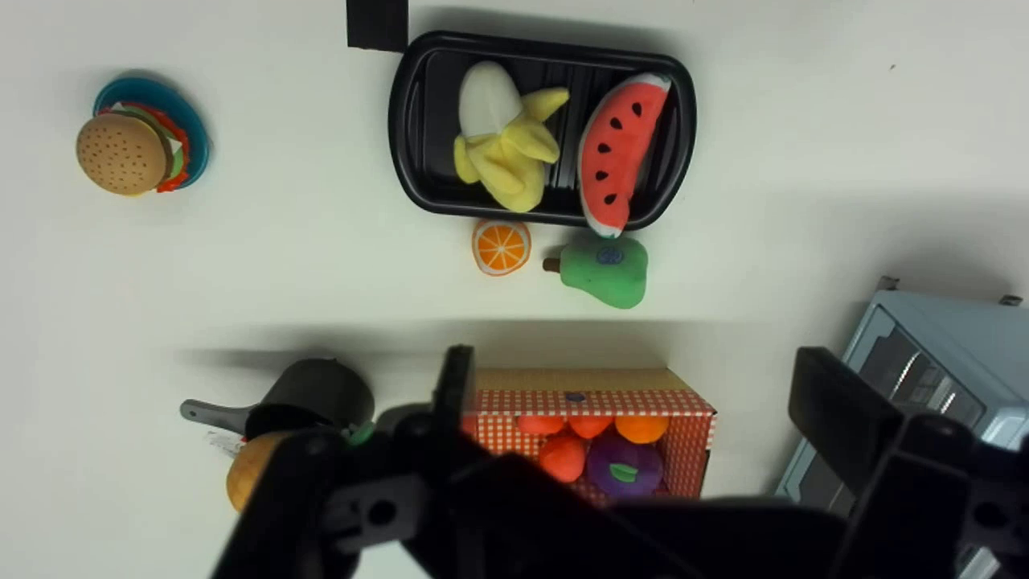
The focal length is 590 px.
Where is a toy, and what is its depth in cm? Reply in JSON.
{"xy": [505, 145], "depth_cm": 47.8}
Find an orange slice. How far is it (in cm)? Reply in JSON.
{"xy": [502, 244], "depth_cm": 53.5}
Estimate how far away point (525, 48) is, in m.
0.471
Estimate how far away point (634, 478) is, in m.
0.633
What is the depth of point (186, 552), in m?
0.816
